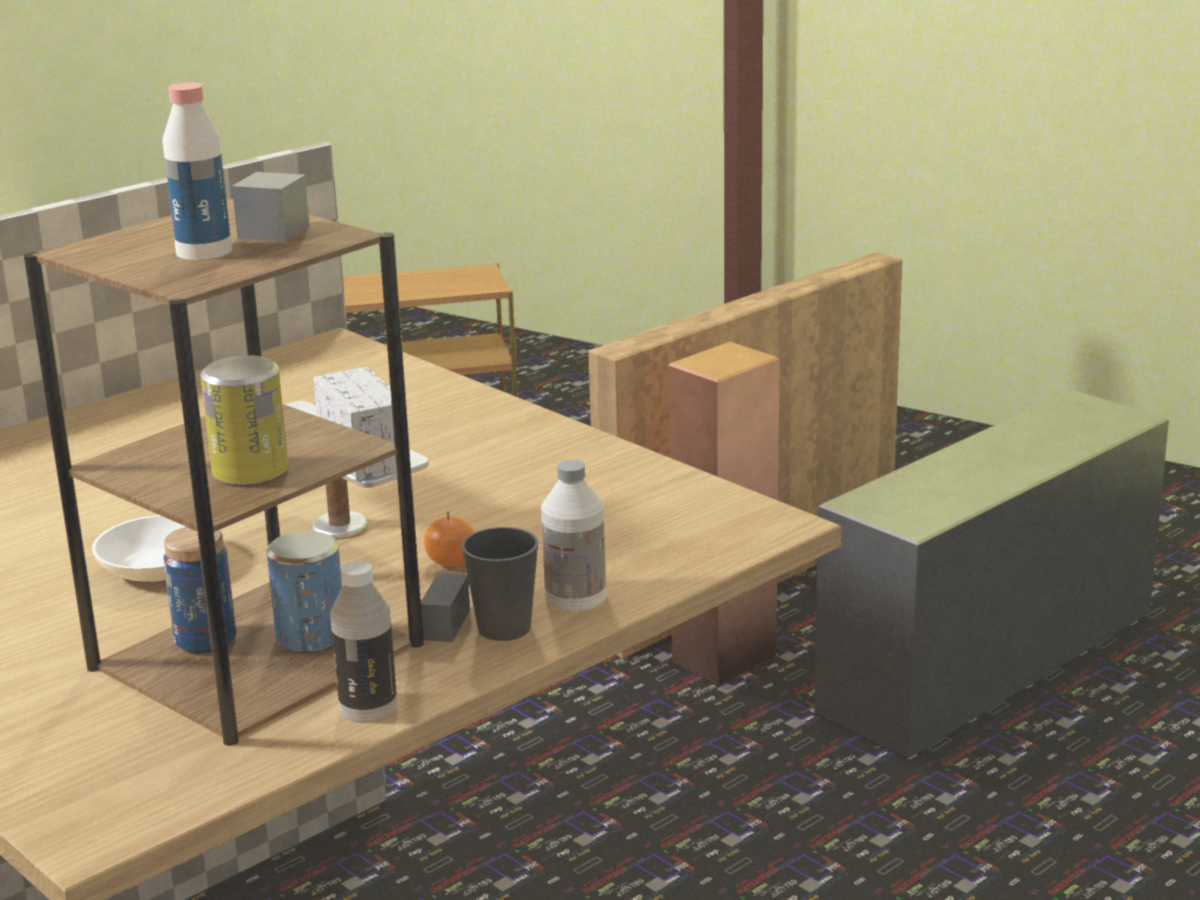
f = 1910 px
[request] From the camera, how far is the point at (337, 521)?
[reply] 2.26 metres.
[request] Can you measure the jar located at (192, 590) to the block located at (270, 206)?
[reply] 0.42 metres.
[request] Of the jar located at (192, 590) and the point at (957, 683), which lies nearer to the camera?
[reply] The jar located at (192, 590).
